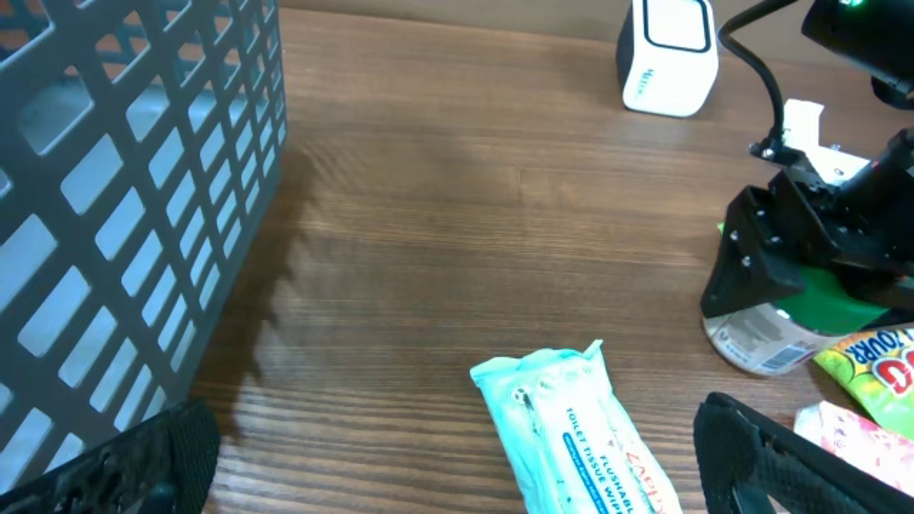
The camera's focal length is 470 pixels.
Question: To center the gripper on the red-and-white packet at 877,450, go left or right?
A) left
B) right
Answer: B)

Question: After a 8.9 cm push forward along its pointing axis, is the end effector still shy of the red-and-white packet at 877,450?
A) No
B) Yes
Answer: B)

